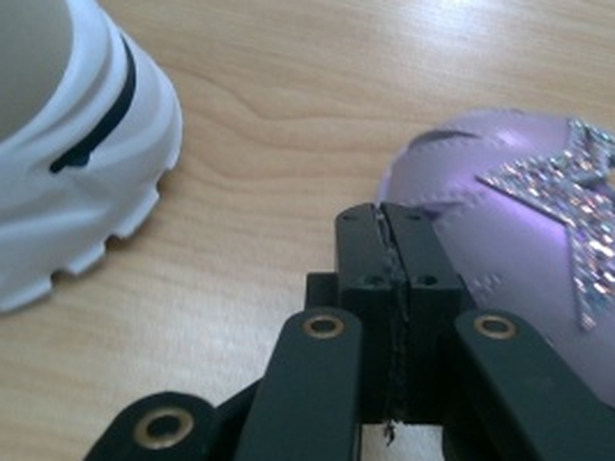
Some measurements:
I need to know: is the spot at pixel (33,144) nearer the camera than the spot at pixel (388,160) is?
yes
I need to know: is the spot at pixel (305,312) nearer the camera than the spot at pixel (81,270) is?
yes
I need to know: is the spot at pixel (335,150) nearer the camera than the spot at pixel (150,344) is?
no
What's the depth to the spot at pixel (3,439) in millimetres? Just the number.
109
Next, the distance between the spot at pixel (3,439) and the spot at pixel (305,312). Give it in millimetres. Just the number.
78
